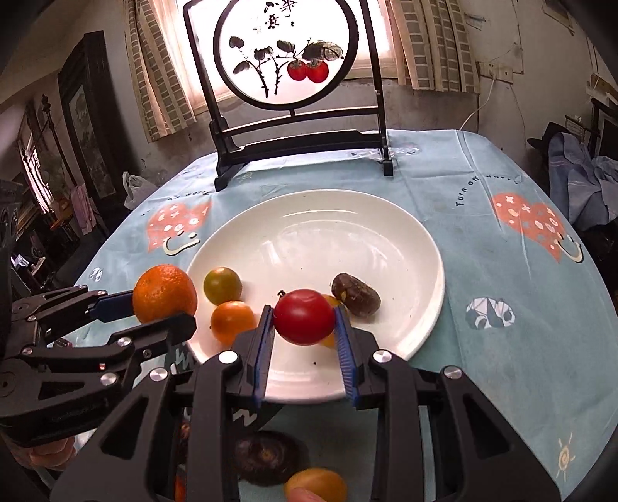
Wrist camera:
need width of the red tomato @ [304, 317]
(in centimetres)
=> around 3.1 cm
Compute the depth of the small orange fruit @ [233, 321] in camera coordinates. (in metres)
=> around 0.176 m
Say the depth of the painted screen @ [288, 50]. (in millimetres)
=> around 315 mm
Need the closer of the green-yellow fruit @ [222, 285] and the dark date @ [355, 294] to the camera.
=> the dark date
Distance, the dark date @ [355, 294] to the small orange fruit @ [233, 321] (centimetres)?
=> around 9.7 cm
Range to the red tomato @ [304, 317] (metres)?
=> around 0.108 m
